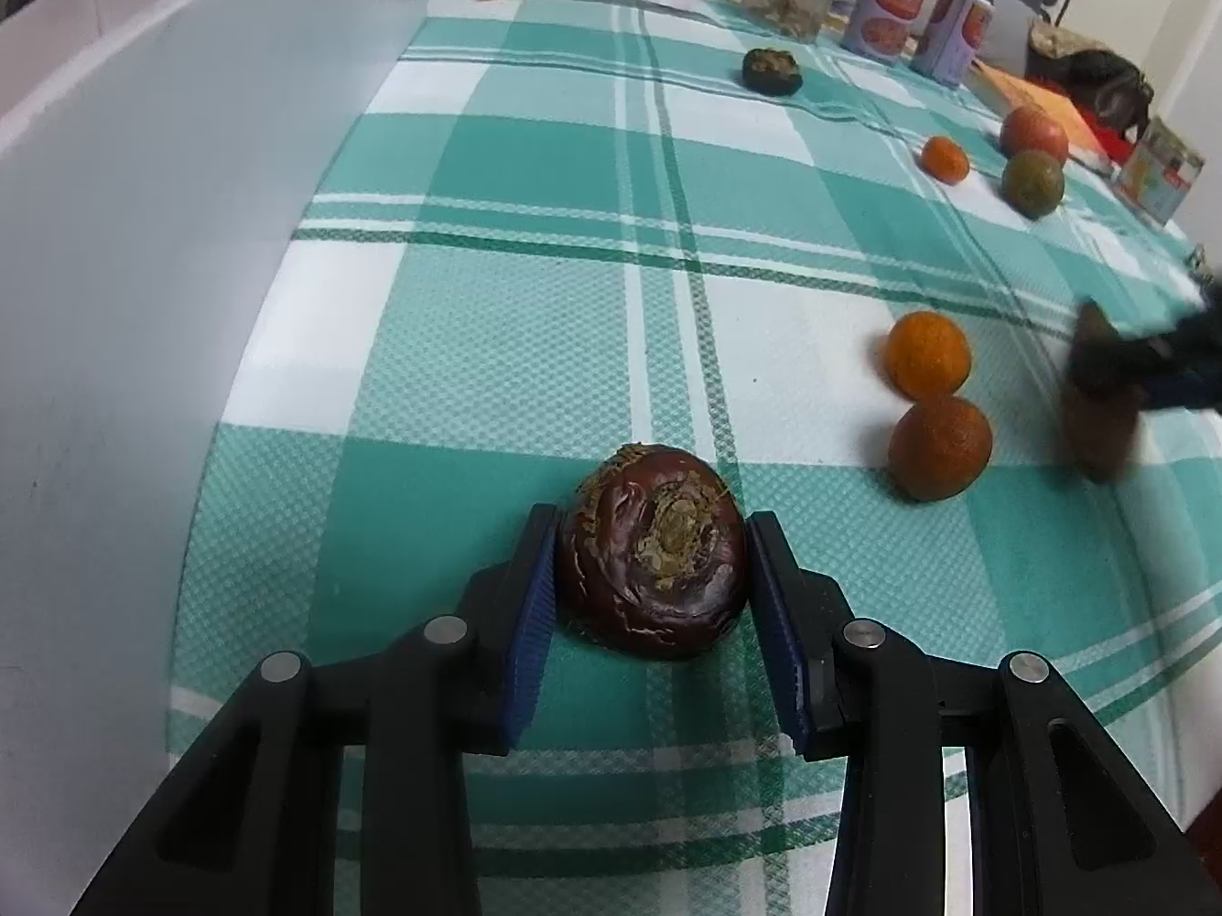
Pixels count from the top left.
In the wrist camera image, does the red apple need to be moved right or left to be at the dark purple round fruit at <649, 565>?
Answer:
left
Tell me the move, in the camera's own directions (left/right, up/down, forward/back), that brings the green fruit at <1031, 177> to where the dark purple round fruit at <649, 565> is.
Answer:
left 256 mm; down 172 mm; back 197 mm
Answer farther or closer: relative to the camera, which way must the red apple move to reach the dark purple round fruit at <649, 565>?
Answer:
closer
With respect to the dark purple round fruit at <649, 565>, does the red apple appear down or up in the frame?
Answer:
up
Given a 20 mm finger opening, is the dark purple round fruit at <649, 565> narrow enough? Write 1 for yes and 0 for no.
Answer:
0
